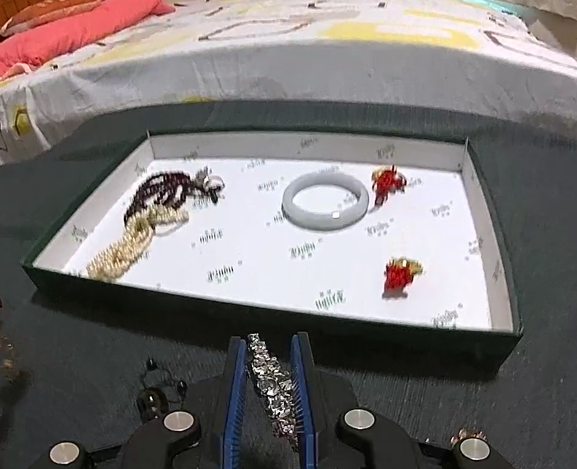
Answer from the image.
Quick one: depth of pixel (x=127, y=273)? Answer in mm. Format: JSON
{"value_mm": 260}
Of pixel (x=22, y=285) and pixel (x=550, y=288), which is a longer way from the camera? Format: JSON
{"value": "pixel (x=22, y=285)"}
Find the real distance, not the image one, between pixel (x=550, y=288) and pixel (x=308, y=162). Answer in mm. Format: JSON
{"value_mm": 241}
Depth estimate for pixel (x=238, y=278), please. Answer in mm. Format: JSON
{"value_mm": 249}
